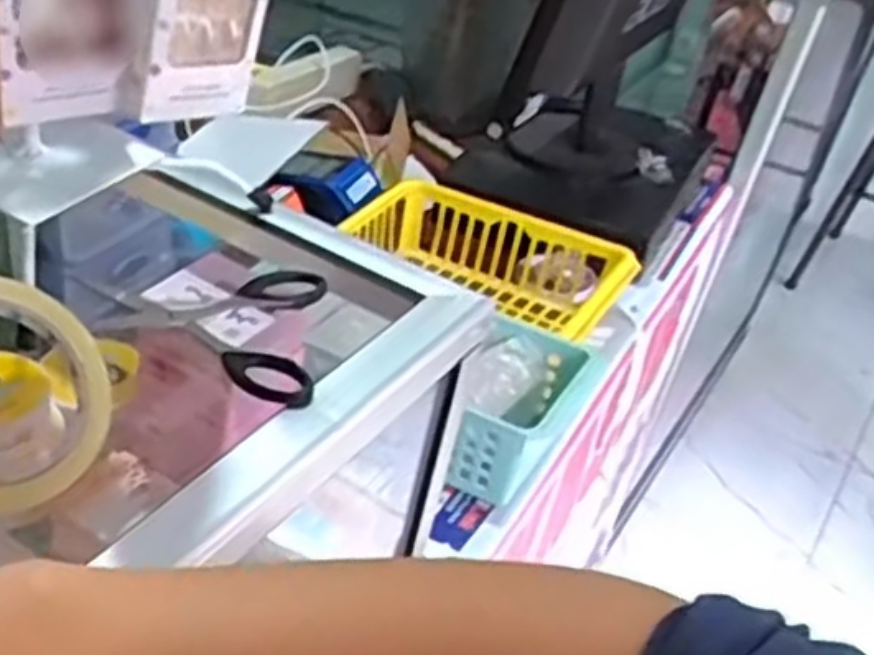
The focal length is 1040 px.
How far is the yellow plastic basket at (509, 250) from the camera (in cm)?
101.1
